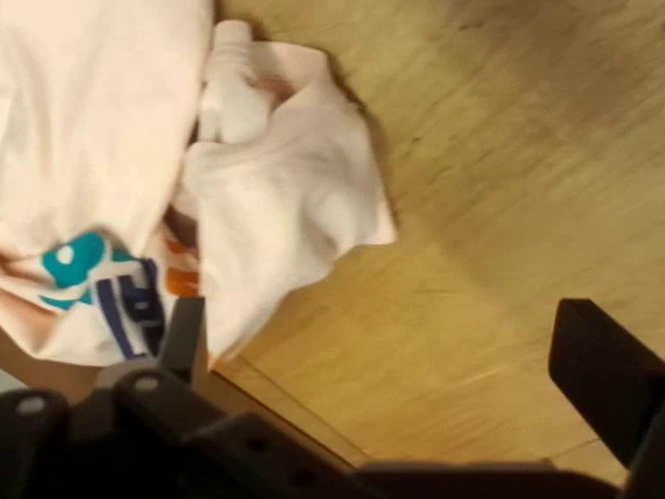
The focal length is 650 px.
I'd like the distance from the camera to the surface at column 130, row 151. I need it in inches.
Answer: 10.9 in.
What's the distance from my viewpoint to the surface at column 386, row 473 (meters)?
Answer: 0.099 m.
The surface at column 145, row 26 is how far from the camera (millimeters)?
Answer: 263 mm.
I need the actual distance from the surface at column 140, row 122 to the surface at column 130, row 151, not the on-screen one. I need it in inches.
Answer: 0.5 in.
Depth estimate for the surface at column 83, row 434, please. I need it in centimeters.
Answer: 10.6 cm.
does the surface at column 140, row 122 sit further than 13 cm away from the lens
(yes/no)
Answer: Yes.
